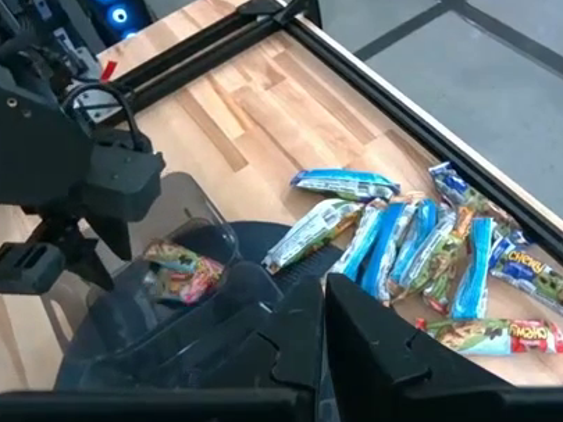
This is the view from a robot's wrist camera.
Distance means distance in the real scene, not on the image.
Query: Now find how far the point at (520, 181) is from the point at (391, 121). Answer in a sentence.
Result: Measured in 3D, the distance from the point at (391, 121) to the point at (520, 181) is 104.7 centimetres.
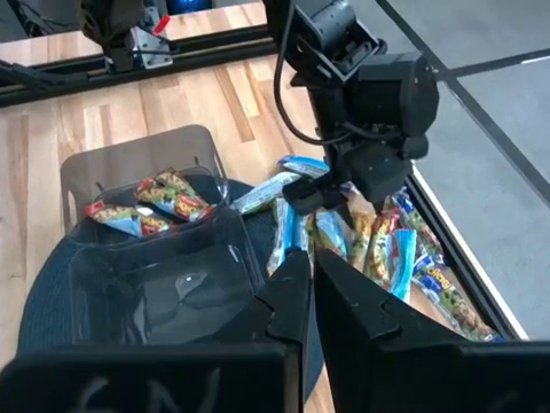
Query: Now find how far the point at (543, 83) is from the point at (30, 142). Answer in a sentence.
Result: Measured in 3D, the distance from the point at (30, 142) to the point at (543, 83) is 237.7 centimetres.
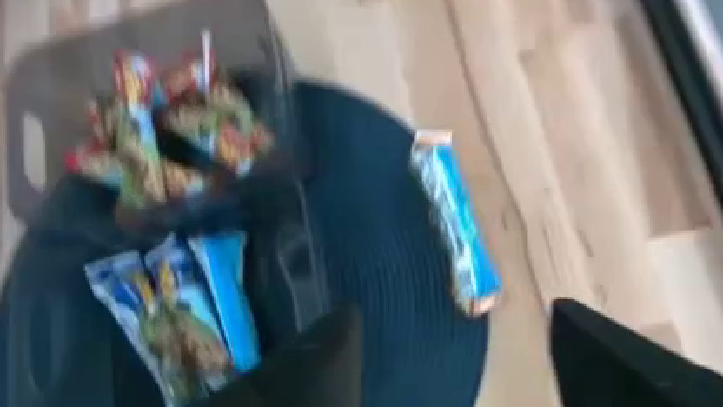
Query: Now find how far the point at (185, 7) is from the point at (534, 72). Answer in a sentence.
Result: Measured in 3D, the distance from the point at (534, 72) to the point at (185, 7) is 25.6 centimetres.
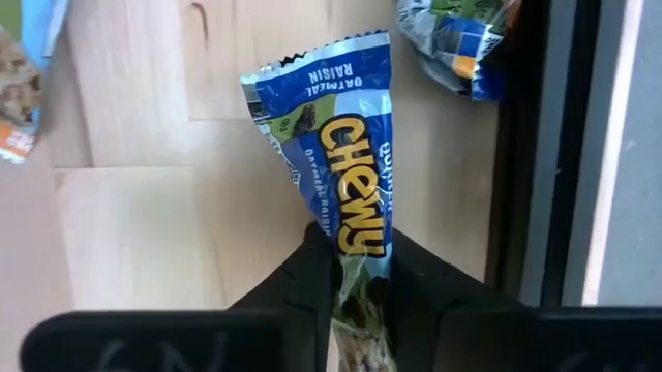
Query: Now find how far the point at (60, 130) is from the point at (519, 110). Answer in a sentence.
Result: Measured in 3D, the distance from the point at (519, 110) to the point at (60, 130) is 13.5 centimetres.
